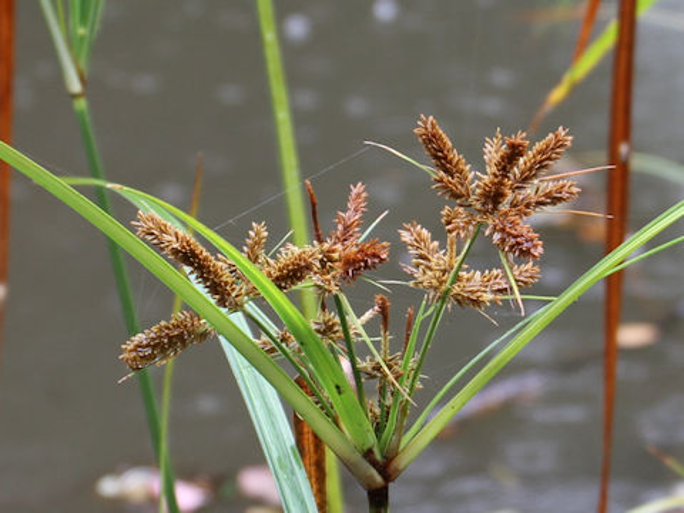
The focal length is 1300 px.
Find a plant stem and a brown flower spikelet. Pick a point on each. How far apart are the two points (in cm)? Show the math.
Plant stem: pixel (442, 308), depth ~ 37.7 cm
Brown flower spikelet: pixel (191, 258), depth ~ 36.0 cm
Offset across the image ~ 7.2 cm
Depth offset = 37.7 - 36.0 = 1.7 cm
Total distance = sqrt(offset across the image**2 + depth offset**2) = sqrt(7.2**2 + 1.7**2) = 7.4 cm
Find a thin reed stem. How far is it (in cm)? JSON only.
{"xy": [351, 352], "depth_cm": 37.1}
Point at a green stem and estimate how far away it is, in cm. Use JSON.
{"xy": [396, 399], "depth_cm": 38.1}
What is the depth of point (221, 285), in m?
0.368
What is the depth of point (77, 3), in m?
0.498
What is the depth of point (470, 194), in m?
0.369
